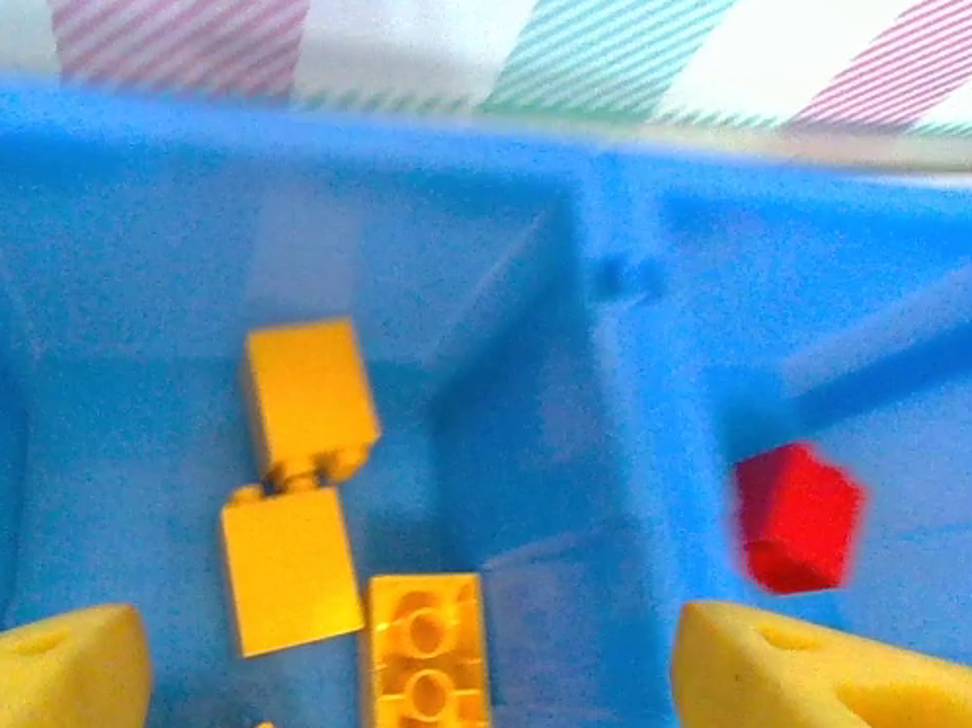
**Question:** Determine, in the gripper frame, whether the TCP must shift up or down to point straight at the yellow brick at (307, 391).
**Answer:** down

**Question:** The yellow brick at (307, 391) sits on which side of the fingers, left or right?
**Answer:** left

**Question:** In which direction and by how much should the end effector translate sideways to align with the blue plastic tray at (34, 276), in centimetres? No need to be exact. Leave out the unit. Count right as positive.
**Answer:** -9

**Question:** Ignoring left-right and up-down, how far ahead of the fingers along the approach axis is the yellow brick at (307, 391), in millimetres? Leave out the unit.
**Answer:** 125

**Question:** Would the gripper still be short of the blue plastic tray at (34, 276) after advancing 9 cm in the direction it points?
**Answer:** Yes.

